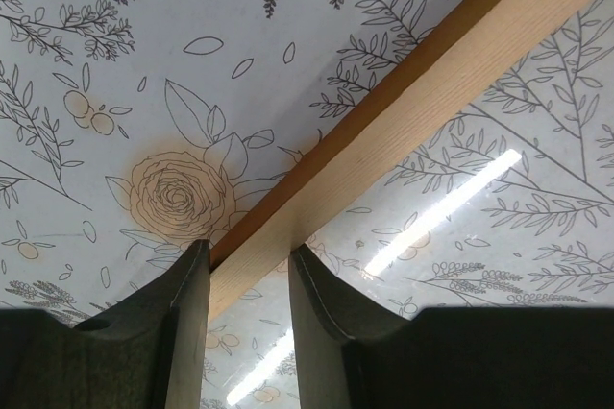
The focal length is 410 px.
end effector tip to the pane at (510, 219) distance	91 mm.
